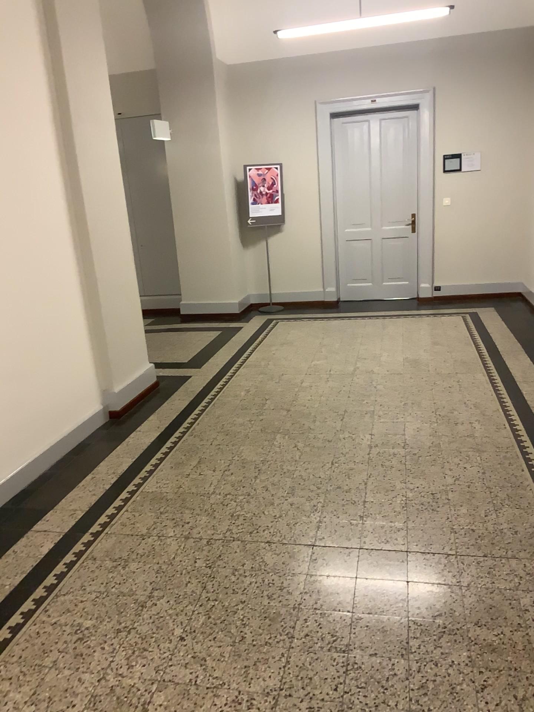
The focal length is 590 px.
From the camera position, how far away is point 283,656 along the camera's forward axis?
202 cm

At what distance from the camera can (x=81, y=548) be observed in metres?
2.70

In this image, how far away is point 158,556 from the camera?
2607 millimetres

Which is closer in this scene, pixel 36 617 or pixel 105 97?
pixel 36 617

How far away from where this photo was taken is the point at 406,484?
120 inches

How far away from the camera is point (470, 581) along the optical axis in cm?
229

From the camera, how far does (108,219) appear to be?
4254 mm

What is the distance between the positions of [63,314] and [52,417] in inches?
26.1

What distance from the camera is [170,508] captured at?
2.99m

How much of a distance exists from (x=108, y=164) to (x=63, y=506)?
2454 mm

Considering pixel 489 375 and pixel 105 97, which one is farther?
pixel 489 375

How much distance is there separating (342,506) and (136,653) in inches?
47.6

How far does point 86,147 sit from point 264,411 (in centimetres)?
219

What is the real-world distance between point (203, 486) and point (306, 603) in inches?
43.2

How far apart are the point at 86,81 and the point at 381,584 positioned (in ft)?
11.9

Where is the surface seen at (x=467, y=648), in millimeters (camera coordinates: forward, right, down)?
(1984, 676, 1006)

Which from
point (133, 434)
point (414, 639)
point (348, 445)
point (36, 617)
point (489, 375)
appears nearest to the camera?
point (414, 639)

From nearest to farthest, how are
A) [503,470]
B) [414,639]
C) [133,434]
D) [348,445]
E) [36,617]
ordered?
[414,639]
[36,617]
[503,470]
[348,445]
[133,434]

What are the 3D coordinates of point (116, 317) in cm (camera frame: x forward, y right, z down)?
(436, -110, -23)

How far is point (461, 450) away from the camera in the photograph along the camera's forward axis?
3.37 m

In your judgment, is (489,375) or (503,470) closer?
(503,470)

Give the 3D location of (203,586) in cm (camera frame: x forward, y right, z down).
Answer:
(238, -25, 96)

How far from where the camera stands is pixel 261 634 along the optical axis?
212 centimetres
